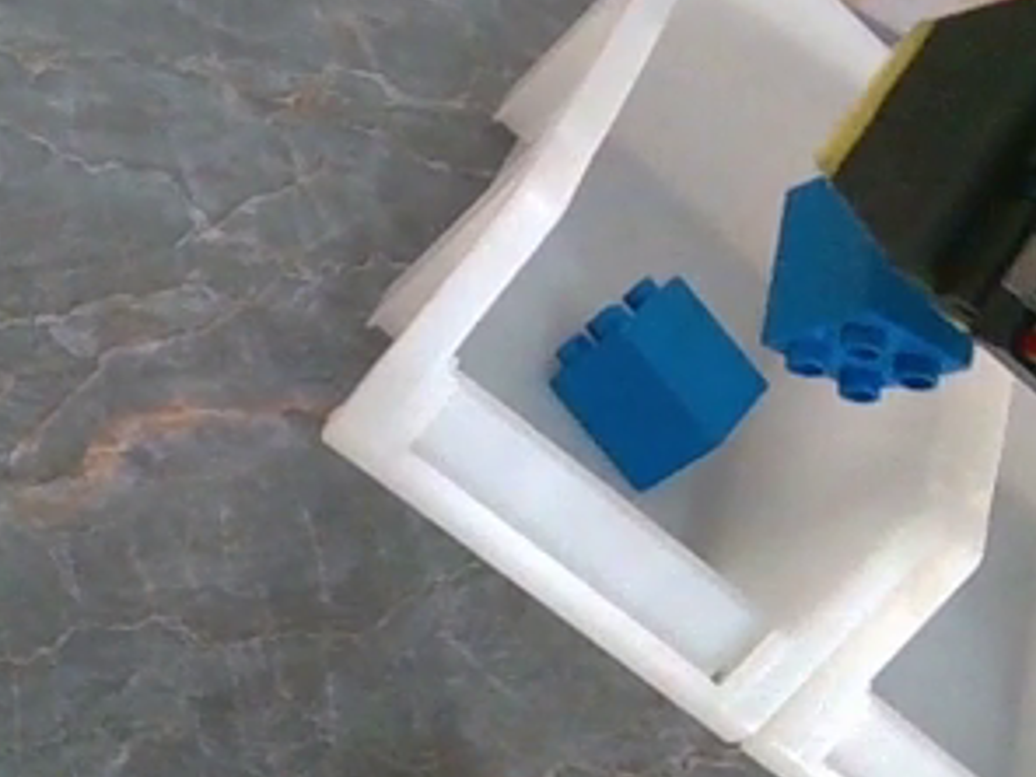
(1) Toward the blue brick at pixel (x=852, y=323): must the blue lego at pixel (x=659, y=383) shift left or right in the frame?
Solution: right
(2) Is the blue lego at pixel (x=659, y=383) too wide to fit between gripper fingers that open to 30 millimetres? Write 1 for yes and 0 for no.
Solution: 1
